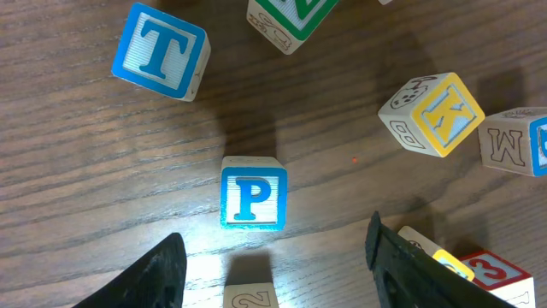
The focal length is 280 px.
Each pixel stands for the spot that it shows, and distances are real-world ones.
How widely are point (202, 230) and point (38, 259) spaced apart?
8.4 centimetres

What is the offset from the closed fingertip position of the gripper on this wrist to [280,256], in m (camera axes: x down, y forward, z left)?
(0.026, 0.067, -0.006)

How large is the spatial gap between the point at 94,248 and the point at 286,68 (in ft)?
0.459

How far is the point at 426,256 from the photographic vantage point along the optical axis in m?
0.072

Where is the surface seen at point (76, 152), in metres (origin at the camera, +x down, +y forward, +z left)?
(0.000, 0.138, 0.098)

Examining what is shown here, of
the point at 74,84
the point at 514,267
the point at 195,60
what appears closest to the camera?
the point at 195,60

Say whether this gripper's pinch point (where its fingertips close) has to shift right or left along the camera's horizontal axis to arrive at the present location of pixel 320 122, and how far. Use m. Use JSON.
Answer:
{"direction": "right", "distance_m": 0.027}

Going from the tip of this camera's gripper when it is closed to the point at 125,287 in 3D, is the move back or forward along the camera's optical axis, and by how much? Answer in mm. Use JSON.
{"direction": "back", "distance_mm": 34}

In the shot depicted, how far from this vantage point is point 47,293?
0.146m

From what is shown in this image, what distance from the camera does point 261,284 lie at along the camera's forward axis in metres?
0.160

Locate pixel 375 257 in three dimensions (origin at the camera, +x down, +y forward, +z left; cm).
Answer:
(3.3, 8.8, -3.4)

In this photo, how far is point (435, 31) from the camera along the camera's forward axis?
0.509ft

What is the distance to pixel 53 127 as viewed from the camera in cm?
13.5

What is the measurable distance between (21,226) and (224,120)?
0.379 feet

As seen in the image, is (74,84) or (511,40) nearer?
(74,84)

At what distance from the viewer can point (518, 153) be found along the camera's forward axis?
0.146 metres

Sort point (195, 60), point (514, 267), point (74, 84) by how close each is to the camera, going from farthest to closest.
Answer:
point (514, 267) → point (74, 84) → point (195, 60)

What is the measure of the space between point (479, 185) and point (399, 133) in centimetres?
7.2

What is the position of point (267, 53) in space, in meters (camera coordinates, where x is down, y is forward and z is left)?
(-0.052, 0.144, 0.002)

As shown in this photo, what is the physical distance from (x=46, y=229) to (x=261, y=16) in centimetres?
15.1

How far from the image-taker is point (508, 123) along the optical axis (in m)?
0.148

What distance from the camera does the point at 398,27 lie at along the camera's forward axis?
0.152 meters

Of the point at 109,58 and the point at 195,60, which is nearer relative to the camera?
the point at 195,60

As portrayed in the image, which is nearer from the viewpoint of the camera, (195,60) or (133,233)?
(195,60)

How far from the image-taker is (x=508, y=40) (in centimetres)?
16.2

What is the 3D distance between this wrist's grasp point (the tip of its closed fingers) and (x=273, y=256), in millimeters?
71

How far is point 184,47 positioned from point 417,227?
16.6cm
